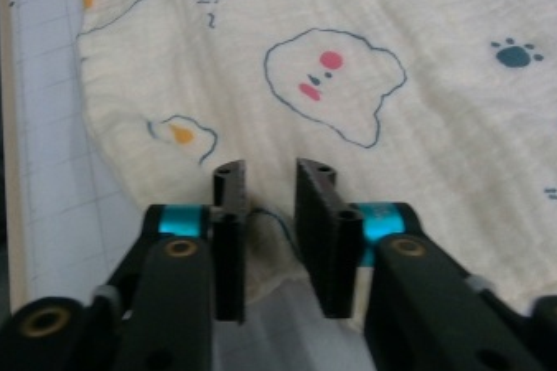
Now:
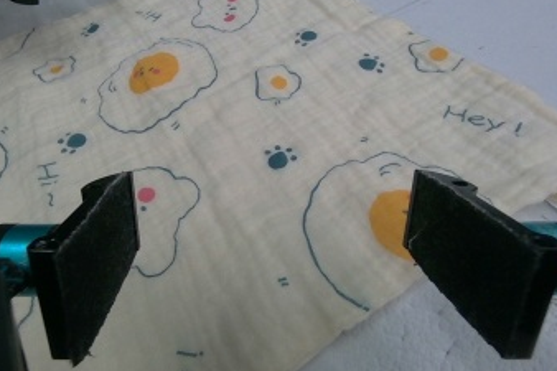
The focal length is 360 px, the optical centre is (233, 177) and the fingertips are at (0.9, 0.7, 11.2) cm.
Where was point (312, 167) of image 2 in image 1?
out of view
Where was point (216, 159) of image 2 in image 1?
[432, 33]
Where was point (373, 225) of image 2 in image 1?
out of view
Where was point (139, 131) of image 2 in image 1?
out of view
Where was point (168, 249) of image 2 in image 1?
[367, 128]
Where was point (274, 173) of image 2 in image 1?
[508, 72]
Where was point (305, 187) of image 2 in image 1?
out of view
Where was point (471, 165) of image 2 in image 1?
out of view
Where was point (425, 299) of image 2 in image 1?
out of view
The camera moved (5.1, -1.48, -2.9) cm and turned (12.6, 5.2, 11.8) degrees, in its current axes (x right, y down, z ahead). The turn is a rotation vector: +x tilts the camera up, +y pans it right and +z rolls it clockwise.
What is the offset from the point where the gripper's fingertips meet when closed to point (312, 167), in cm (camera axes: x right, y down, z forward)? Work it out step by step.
Same point in image 1: out of view, so can't triangulate
Estimated depth ~ 17.0 cm
Right of the camera = (x - centre x) * depth / focal length = (312 - 233) * 17.0 / 360 = 3.7 cm
Down from the camera = (y - centre y) * depth / focal length = (167 - 177) * 17.0 / 360 = -0.5 cm
From the fingertips = (right, down, depth) - fingertips = (3.7, -0.5, 17.0) - (0.9, 0.7, 11.2) = (2.8, -1.2, 5.8) cm
Is that point where the fingertips would close? no
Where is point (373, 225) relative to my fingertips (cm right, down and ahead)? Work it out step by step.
Same point in image 1: out of view, so can't triangulate
Estimated depth ~ 14.8 cm
Right of the camera = (x - centre x) * depth / focal length = (373 - 233) * 14.8 / 360 = 5.8 cm
Down from the camera = (y - centre y) * depth / focal length = (225 - 177) * 14.8 / 360 = 2.0 cm
From the fingertips = (right, down, depth) - fingertips = (5.8, 2.0, 14.8) - (0.9, 0.7, 11.2) = (4.9, 1.3, 3.6) cm
Is that point where the fingertips would close? no
